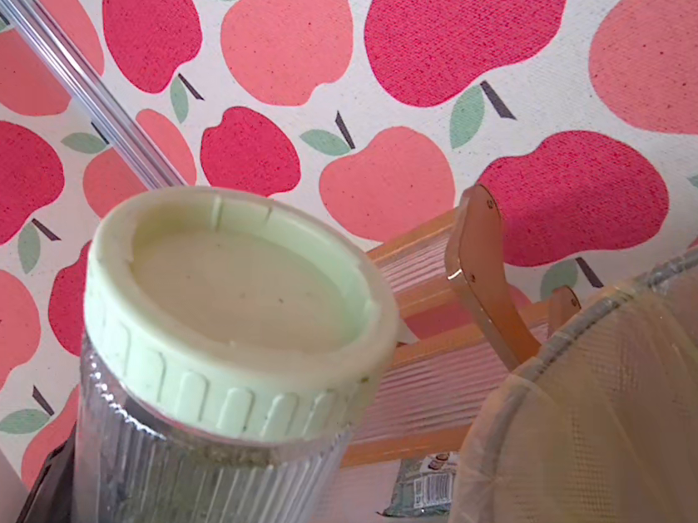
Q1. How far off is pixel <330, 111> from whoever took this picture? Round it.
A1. 69 centimetres or so.

